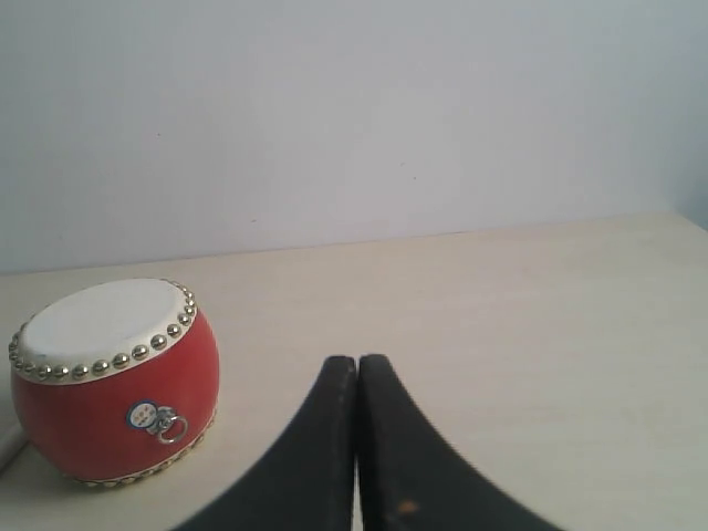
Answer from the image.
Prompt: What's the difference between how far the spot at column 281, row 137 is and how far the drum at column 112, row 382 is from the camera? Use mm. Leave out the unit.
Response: 312

